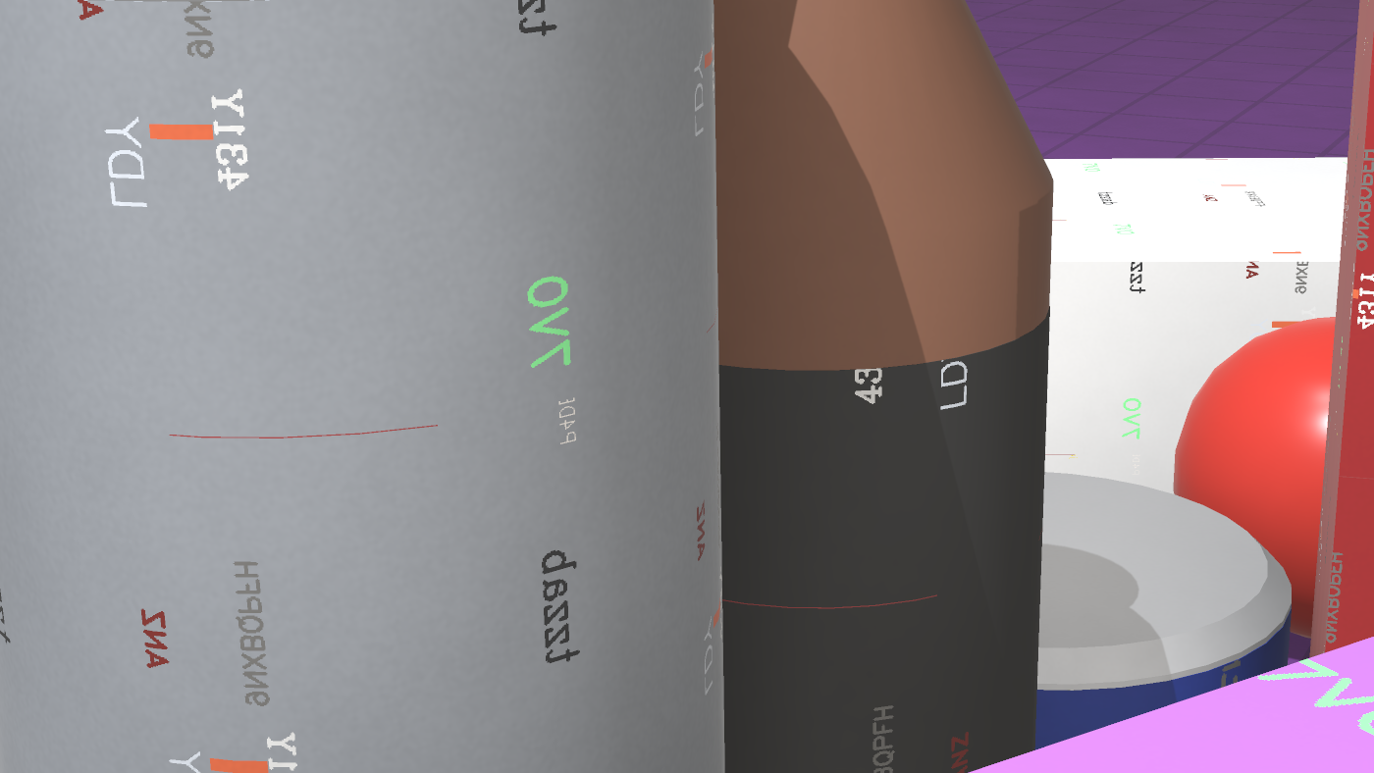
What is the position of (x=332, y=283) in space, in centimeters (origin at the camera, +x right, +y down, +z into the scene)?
(-2.9, -0.8, 18.0)

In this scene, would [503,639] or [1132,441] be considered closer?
[503,639]

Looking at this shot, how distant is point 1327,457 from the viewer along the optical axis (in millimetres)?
353

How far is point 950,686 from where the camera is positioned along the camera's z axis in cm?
26.8

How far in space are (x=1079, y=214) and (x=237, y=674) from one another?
326 millimetres

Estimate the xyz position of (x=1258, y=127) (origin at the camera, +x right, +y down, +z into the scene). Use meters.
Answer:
(0.229, -0.104, 0.871)

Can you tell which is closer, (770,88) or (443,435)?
(443,435)

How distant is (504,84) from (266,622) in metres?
0.05

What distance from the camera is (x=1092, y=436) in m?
0.46

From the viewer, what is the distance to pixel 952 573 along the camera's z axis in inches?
10.37

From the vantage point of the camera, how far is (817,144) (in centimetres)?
24.8

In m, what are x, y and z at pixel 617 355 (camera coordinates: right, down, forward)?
(-0.006, -0.003, 0.195)

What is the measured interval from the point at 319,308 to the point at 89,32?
2.9 cm

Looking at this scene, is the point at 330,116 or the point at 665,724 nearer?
the point at 330,116

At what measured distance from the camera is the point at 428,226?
18.1 cm

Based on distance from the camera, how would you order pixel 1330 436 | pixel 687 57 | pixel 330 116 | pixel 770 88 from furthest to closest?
pixel 1330 436
pixel 770 88
pixel 687 57
pixel 330 116

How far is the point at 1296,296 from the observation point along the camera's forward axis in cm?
44.7

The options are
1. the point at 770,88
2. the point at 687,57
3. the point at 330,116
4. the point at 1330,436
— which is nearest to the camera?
the point at 330,116

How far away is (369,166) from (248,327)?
0.02m

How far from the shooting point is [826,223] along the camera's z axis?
0.25 m

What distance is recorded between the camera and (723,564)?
0.859ft

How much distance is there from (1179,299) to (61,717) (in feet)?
0.98
